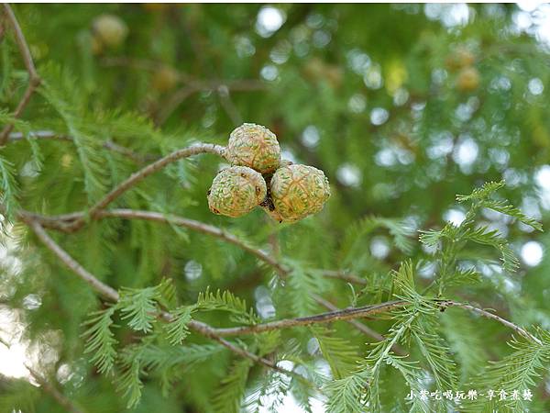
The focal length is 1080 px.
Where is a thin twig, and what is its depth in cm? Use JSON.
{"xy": [251, 250], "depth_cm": 53.9}
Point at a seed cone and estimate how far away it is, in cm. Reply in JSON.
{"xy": [297, 193], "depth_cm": 42.4}
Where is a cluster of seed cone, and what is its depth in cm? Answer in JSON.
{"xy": [265, 179], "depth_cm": 44.8}
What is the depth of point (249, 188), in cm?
42.5
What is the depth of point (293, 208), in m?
0.427
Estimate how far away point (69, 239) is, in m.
0.591
